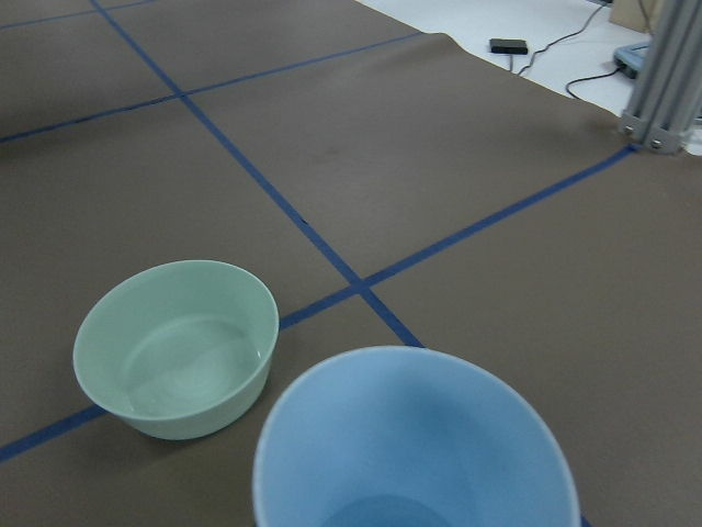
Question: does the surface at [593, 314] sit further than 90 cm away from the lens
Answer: No

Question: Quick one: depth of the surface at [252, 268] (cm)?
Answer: Roughly 41.1 cm

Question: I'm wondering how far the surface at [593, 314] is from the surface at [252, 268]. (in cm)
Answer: Roughly 26.5 cm

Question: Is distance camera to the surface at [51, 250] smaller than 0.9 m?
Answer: Yes

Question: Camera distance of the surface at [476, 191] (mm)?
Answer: Roughly 489 mm

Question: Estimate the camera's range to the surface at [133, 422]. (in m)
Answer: Roughly 0.280 m

